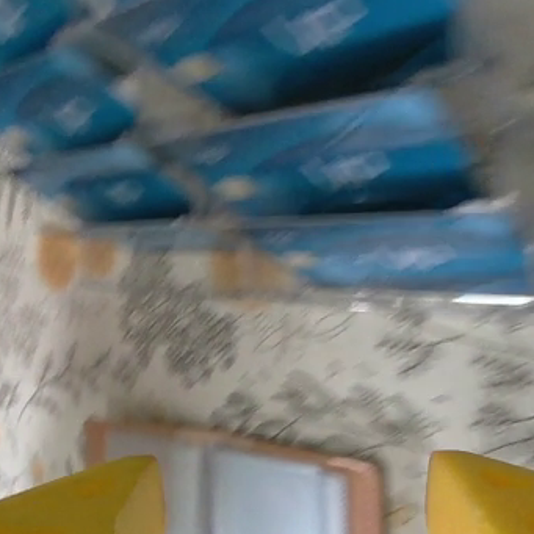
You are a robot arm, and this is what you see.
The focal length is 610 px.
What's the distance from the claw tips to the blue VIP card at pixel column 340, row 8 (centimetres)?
Approximately 9.3 cm.

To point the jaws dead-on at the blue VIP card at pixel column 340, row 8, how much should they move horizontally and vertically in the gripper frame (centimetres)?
Right 1.0 cm, then up 6.3 cm.

